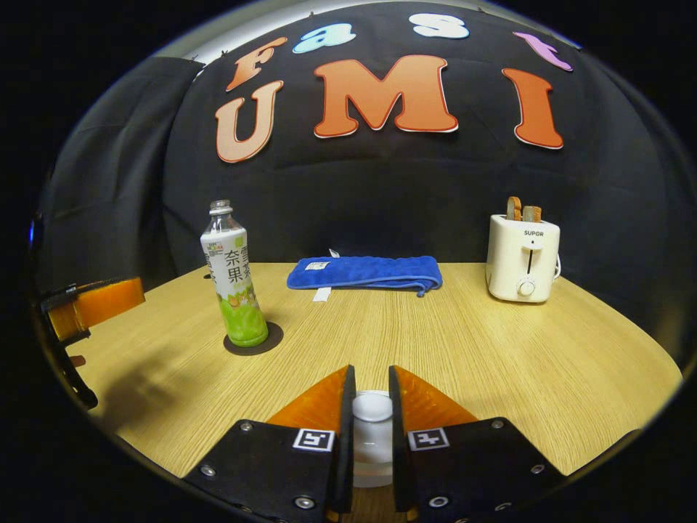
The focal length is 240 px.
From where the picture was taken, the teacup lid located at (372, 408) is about 9.1 centimetres away.
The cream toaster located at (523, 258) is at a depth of 32.2 centimetres.
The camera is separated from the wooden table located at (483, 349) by 24.2 centimetres.
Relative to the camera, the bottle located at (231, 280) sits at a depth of 25.6 centimetres.
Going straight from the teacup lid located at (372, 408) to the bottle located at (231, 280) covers 23.0 centimetres.
